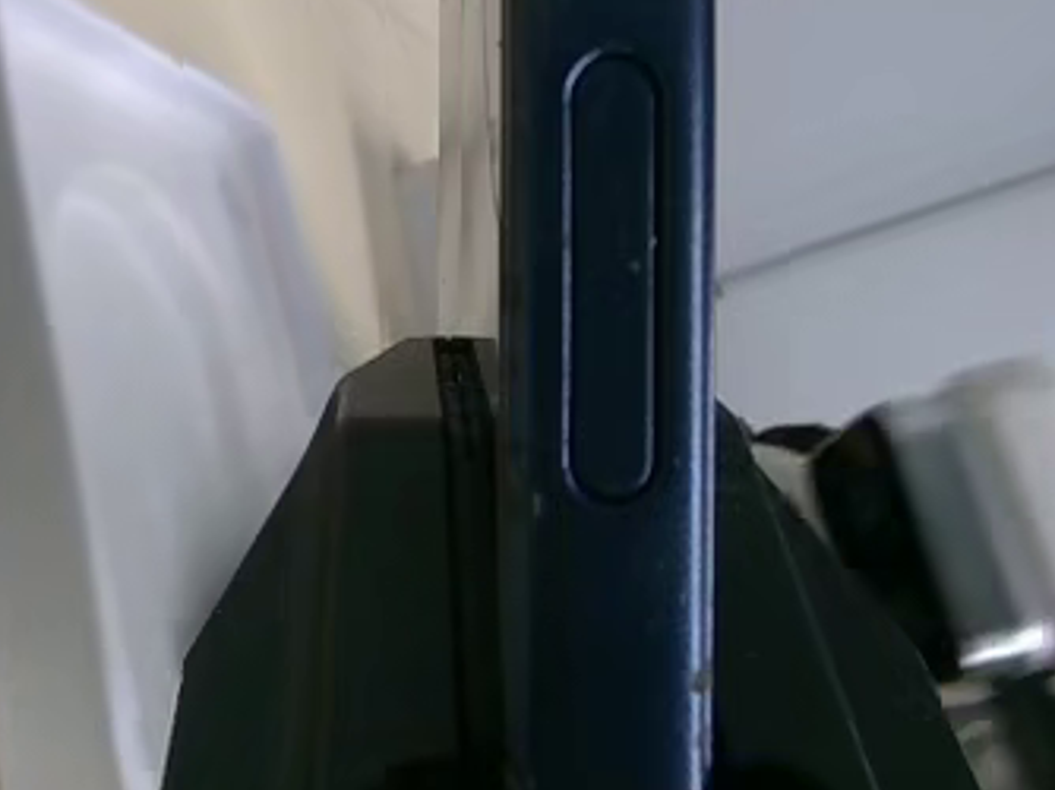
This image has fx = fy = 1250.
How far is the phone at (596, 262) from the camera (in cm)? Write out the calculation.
Physical span ~ 1.0 cm
Edges: (503, 262), (712, 262)
Span in pixels = 712 - 503 = 209 px
Distance = focal length * physical span / span in pixels = 1250 * 1.0 / 209 = 6.0 cm
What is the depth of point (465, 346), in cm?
8.9
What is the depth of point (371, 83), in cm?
47.5
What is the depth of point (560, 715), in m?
0.06
